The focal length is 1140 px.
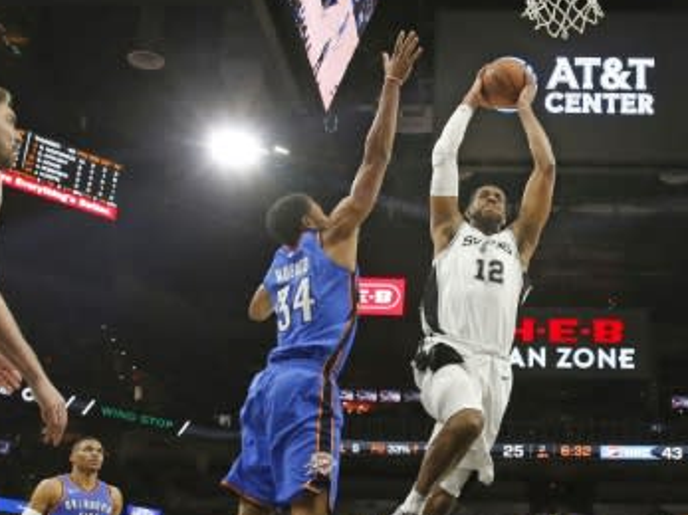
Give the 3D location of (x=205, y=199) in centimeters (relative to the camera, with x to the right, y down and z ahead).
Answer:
(-294, -123, 2511)

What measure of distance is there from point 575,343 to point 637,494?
1135cm

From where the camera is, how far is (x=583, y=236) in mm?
27421

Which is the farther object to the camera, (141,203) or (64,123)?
(141,203)

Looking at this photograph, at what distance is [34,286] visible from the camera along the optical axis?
2814 cm

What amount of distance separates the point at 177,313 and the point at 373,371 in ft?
18.1

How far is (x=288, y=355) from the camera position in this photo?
486 cm

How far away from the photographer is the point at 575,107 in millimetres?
9870

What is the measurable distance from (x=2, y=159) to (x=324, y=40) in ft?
17.4

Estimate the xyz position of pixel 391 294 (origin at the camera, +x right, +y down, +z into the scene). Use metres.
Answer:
(1.13, 0.87, 26.83)

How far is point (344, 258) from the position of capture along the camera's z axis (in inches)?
198

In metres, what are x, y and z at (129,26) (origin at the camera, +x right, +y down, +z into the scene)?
(-2.71, -2.94, 15.26)

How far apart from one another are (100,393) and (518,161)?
20593 mm

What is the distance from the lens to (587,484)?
101 feet

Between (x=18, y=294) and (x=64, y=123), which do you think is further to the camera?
(x=18, y=294)

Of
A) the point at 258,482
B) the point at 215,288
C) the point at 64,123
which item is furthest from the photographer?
the point at 215,288

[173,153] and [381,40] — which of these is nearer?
[381,40]

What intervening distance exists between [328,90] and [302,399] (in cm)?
546

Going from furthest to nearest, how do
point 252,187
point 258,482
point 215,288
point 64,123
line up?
point 215,288, point 252,187, point 64,123, point 258,482

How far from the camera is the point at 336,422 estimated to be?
476 cm

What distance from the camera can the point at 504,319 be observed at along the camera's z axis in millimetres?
5338

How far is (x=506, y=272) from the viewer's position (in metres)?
5.39

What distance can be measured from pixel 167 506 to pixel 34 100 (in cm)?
1602
